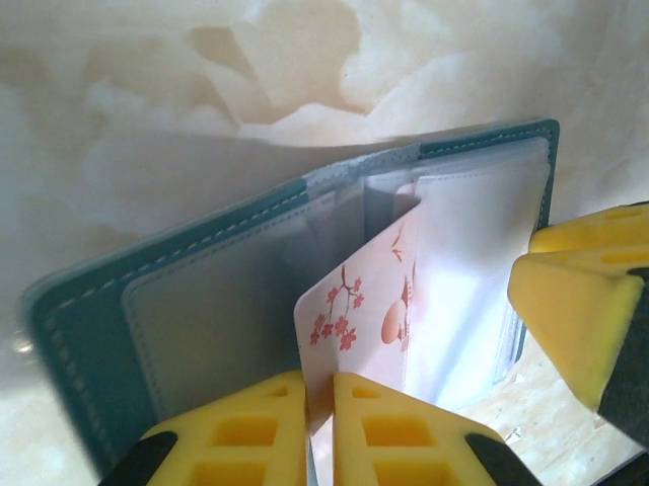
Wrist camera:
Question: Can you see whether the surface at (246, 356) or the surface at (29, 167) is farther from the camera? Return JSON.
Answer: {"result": "surface at (246, 356)"}

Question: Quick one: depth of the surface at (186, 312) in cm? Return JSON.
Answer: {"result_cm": 9.4}

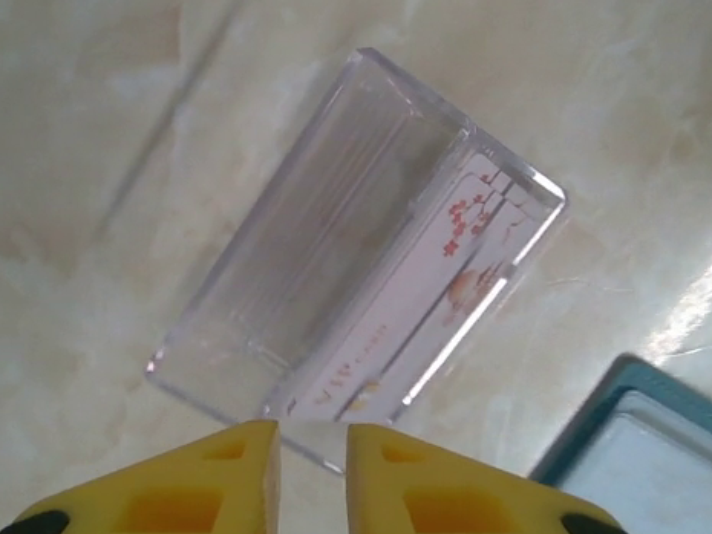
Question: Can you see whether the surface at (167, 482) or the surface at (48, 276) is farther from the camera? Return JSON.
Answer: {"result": "surface at (48, 276)"}

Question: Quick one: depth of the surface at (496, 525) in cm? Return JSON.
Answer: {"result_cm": 7.1}

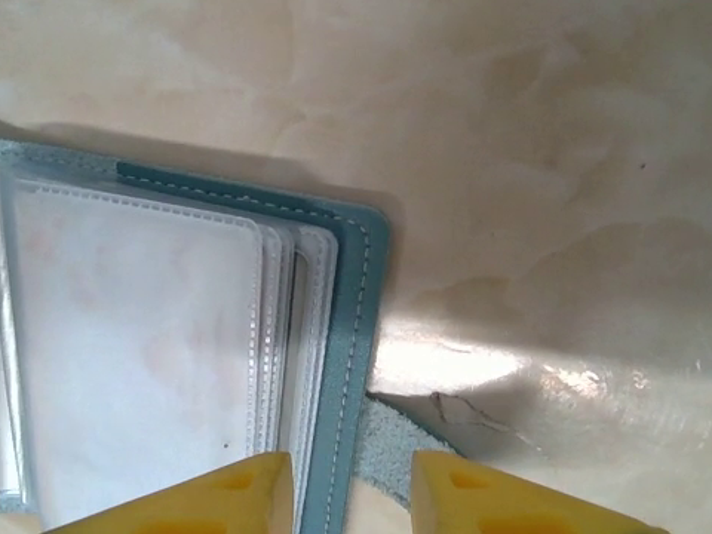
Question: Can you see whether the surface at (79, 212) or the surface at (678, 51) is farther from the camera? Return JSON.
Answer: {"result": "surface at (79, 212)"}

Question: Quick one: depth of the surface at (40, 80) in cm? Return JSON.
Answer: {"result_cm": 11.9}

